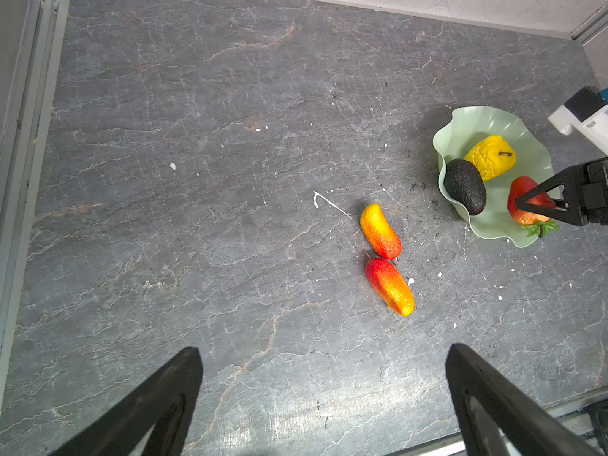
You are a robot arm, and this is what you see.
Answer this for the image: the spot at (212, 373) closer to the camera than the spot at (207, 149)? Write 1 for yes and 0 for no.
1
Would you say the spot at (335, 222) lies more than 70 centimeters from where the camera is? Write 1 for yes and 0 for no.
0
Between the spot at (481, 423) and the spot at (529, 373), which is at greater depth?
The spot at (529, 373).
Give me the depth of the spot at (140, 149).
About 36.6 centimeters.
If I'm looking through this camera, how far away is the spot at (331, 269)?
About 36.5 centimeters.
What's the spatial distance between the spot at (207, 149) and the spot at (481, 423)?
About 39.4 centimeters.
